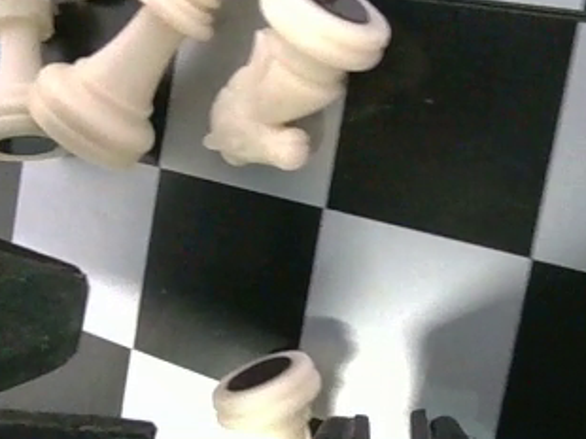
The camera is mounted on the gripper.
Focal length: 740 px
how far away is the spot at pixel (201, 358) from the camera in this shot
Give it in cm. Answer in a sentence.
The distance between the lens and the spot at pixel (201, 358) is 12.4 centimeters.
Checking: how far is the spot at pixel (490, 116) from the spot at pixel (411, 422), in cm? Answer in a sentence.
The distance separating the spot at pixel (490, 116) and the spot at pixel (411, 422) is roughly 4.4 centimeters.
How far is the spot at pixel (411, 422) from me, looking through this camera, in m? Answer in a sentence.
From where the picture was taken, the spot at pixel (411, 422) is about 0.104 meters away.
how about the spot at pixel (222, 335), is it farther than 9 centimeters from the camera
yes
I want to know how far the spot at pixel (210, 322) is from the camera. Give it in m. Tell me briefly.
The spot at pixel (210, 322) sits 0.122 meters from the camera.
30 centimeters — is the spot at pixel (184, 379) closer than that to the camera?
yes
